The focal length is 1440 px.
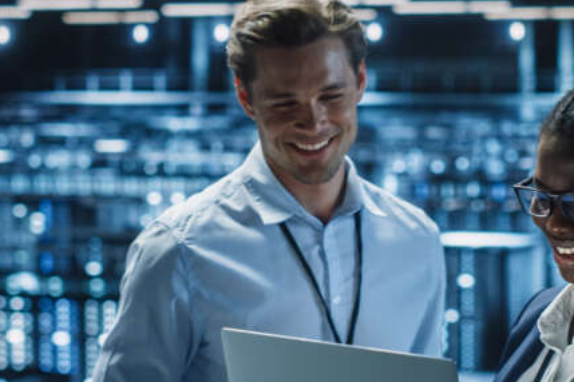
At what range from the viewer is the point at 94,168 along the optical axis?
17593mm

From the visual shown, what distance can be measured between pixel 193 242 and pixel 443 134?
79.4 feet

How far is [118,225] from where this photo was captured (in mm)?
13359

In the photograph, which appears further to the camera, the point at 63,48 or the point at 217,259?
the point at 63,48

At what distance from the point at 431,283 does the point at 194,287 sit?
37 centimetres

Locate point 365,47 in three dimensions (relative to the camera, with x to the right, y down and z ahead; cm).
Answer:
(11, -20, 198)

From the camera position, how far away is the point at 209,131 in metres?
28.0

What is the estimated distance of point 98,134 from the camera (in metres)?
26.9

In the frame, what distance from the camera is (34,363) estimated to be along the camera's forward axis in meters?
9.66

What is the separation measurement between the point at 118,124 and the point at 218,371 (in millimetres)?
28842

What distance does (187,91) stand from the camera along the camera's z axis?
40.0 metres

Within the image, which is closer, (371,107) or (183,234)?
(183,234)

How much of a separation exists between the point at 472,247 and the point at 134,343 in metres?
9.57

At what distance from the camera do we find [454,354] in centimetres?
1177

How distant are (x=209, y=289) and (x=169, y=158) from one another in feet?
62.3

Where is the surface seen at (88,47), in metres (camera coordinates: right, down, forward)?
(-5.62, -4.08, 41.74)

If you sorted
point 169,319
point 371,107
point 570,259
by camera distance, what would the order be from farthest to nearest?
point 371,107 → point 169,319 → point 570,259

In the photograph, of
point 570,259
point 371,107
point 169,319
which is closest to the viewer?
point 570,259

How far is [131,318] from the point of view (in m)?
1.89

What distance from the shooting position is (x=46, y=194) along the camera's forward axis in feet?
44.0

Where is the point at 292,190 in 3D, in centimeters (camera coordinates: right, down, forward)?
(1, 0, 198)

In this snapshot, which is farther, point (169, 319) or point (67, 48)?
point (67, 48)

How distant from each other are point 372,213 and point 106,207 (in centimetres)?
1143
